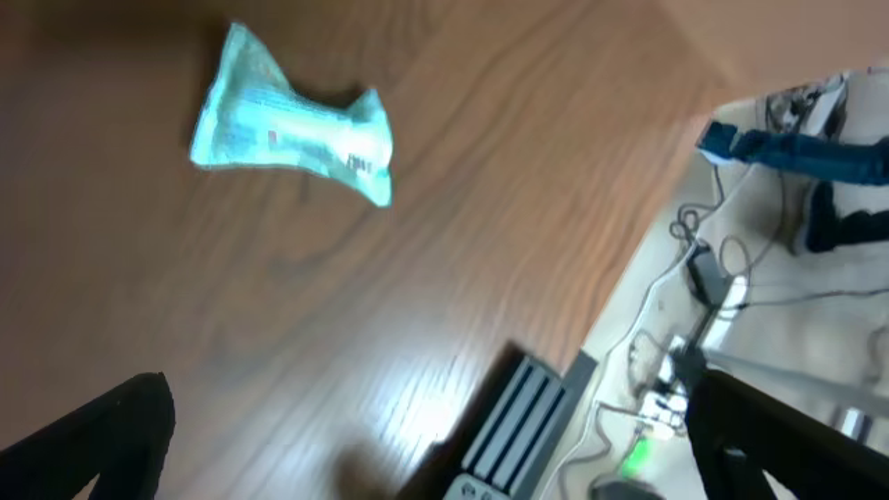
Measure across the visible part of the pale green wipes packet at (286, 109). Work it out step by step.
Real size ≈ 11.2 cm
Opposite edges: (209, 94), (389, 131)
Size in the image = √((389 − 209)² + (131 − 94)²) = 184 px
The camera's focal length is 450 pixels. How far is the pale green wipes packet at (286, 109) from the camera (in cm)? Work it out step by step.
Distance = focal length × real size ÷ size in the image = 450 × 11.2 ÷ 184 = 27.4 cm
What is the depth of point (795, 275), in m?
1.79
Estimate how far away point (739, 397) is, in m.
0.08
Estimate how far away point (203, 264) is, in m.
0.30
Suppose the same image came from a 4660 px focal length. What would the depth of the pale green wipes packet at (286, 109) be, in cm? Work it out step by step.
Distance = focal length × real size ÷ size in the image = 4660 × 11.2 ÷ 184 = 283.7 cm
